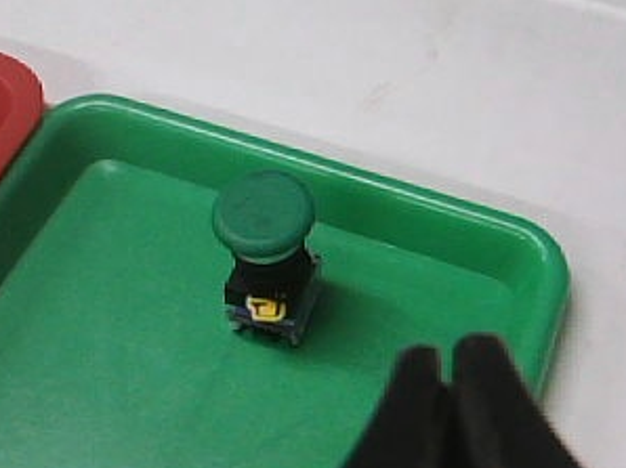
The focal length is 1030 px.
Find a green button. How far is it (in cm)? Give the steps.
Pixel: (263, 210)
Edge pixels: (230, 249), (298, 180)
Span in the image = √((298 − 230)² + (249 − 180)²) = 97 px
True span ≈ 3.7 cm
Distance from the camera = focal length × true span / span in the image = 1030 × 3.7 / 97 = 39.3 cm
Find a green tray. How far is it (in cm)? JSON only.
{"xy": [108, 456], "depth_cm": 40.4}
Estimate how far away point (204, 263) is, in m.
0.46
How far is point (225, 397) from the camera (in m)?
0.42
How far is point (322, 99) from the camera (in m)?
0.52
